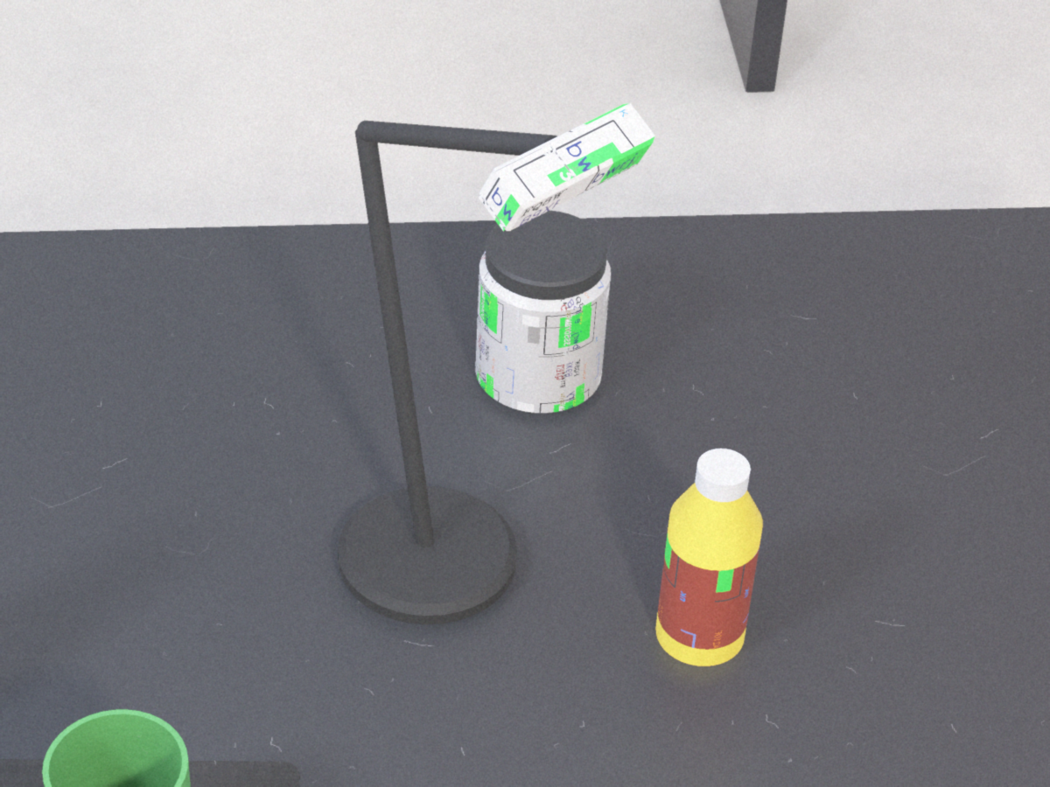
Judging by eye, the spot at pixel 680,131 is 2.84 meters from the camera.
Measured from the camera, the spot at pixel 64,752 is 1.18 meters away.
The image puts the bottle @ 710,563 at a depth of 1.32 meters.
